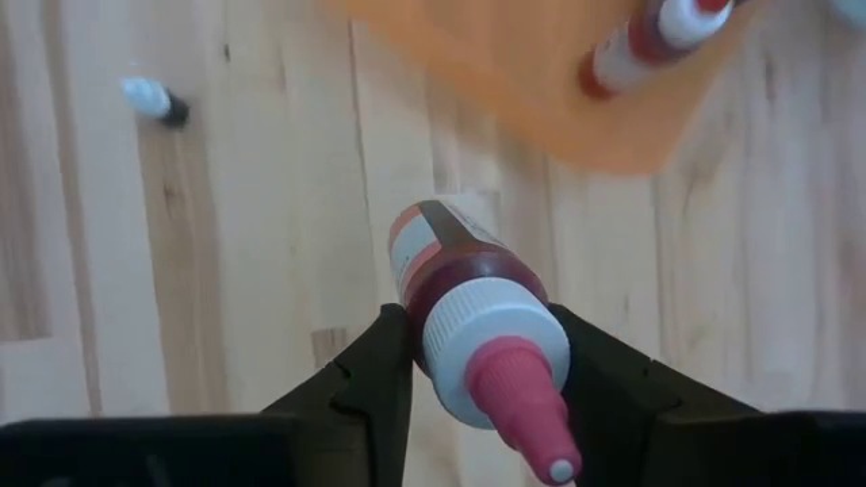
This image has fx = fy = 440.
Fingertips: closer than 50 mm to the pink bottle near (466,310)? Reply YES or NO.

YES

